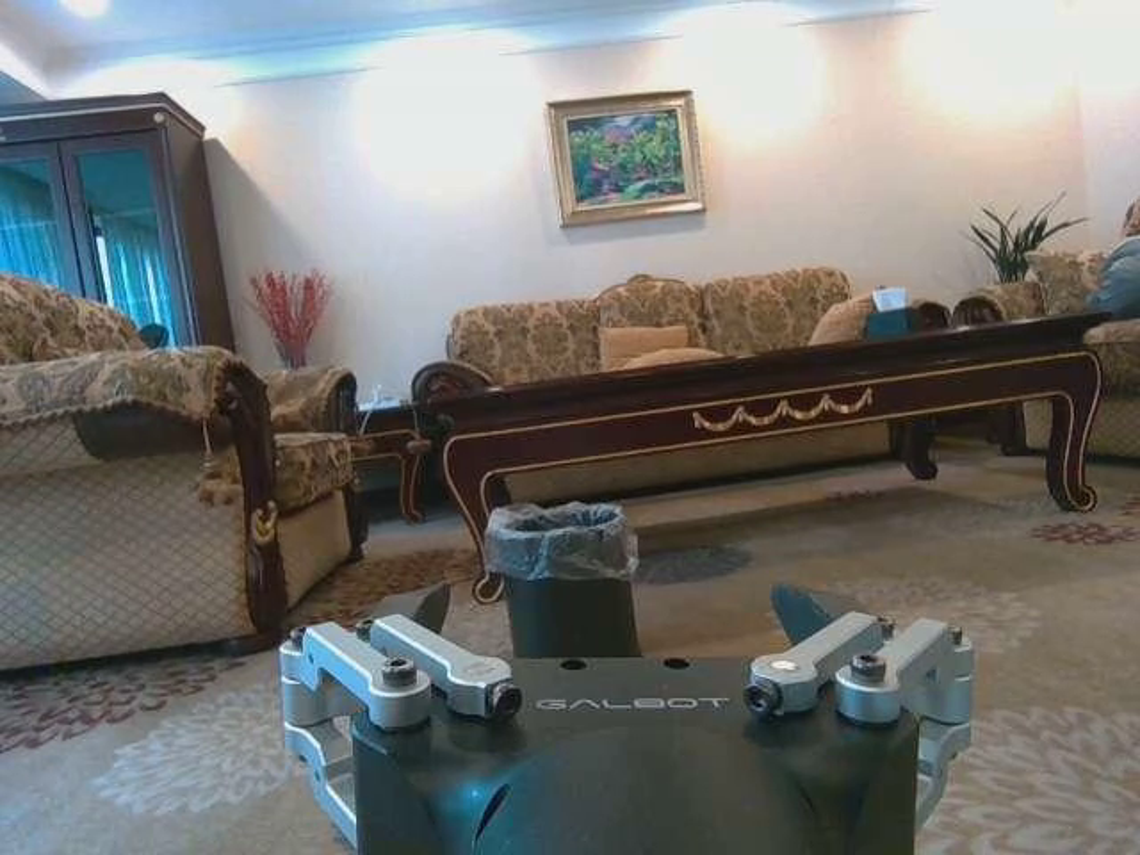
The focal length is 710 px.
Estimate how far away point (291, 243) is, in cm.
372.2
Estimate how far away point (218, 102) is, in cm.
366.9
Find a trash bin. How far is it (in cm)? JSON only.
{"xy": [563, 560], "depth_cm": 111.0}
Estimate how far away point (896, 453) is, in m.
3.020
